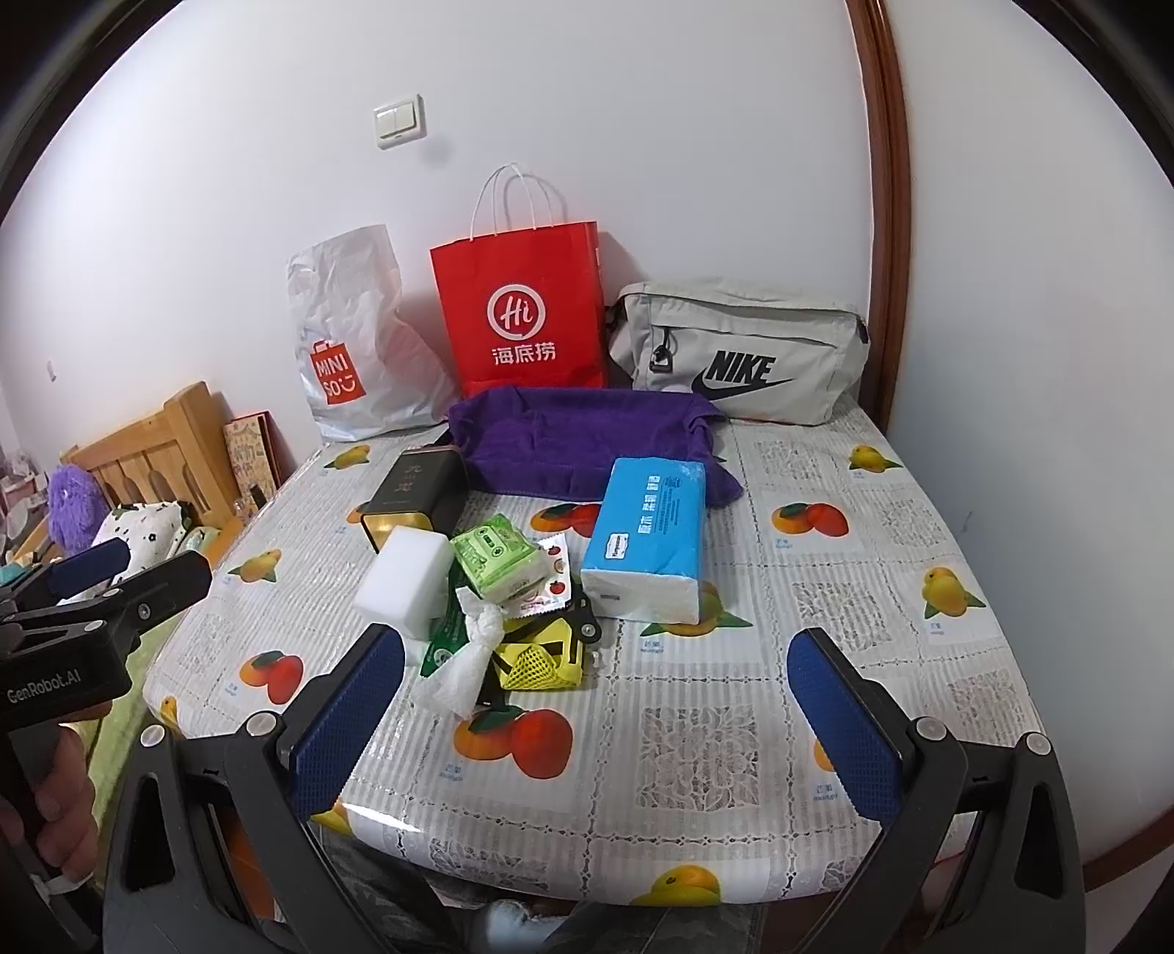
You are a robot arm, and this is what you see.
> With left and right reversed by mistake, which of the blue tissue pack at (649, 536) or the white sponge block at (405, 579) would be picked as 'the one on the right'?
The white sponge block.
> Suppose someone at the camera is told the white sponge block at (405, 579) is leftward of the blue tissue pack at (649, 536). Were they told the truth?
Yes.
